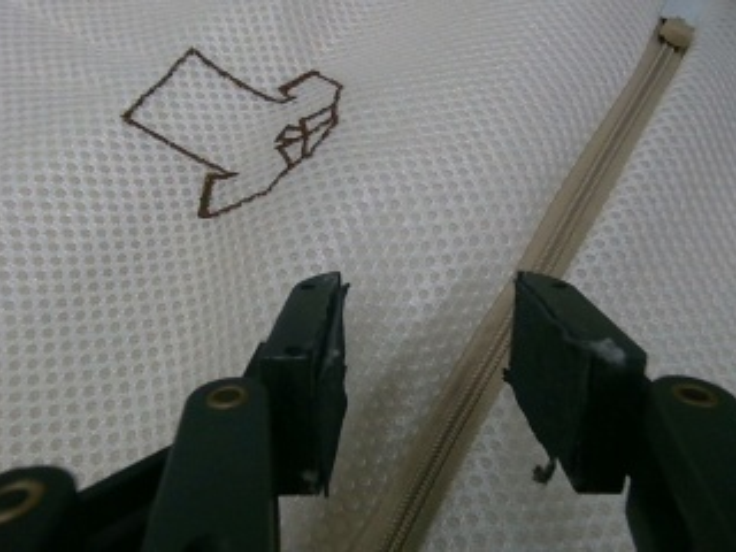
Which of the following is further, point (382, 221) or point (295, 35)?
point (295, 35)

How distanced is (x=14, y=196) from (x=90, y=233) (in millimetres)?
25

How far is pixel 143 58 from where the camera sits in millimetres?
179

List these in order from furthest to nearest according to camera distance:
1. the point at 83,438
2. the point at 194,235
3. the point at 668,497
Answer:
the point at 194,235
the point at 83,438
the point at 668,497

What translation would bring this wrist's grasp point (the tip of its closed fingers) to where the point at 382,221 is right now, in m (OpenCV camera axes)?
(-0.010, -0.023, 0.031)

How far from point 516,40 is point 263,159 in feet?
0.327

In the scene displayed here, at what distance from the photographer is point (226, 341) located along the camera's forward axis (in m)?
0.124

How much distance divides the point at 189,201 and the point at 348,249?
5.5 cm

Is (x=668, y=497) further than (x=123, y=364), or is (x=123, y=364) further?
(x=123, y=364)

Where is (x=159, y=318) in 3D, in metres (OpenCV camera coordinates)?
(-0.059, 0.012, 0.144)

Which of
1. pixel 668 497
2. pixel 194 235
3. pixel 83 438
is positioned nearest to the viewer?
pixel 668 497

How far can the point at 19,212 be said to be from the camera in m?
0.149

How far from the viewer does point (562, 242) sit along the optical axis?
0.470 ft

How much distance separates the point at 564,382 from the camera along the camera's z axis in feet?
0.248

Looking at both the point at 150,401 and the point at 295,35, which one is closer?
the point at 150,401

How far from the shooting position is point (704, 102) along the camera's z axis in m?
0.163

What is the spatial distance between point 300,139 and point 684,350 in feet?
0.432

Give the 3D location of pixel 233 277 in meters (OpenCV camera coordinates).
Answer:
(-0.038, 0.000, 0.143)

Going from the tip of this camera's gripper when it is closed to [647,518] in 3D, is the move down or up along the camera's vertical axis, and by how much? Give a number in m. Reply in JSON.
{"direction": "down", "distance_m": 0.025}

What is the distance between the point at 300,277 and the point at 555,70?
0.380ft

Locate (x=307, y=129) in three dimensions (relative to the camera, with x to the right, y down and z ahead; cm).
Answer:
(-2.0, -4.8, 16.7)

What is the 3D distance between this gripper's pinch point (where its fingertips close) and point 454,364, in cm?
2.5

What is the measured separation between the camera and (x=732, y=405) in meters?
0.063

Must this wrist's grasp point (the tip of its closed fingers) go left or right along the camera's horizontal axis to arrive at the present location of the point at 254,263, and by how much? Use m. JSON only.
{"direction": "left", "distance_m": 0.047}

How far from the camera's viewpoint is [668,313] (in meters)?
0.137

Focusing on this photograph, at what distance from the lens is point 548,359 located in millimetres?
81

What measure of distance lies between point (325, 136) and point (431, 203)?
4.5 cm
